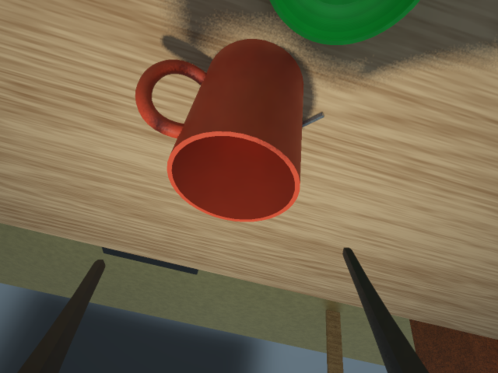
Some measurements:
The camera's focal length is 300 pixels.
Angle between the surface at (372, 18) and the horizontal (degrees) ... 57
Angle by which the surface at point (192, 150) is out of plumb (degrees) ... 0
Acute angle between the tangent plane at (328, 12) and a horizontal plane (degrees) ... 40
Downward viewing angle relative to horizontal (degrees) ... 40
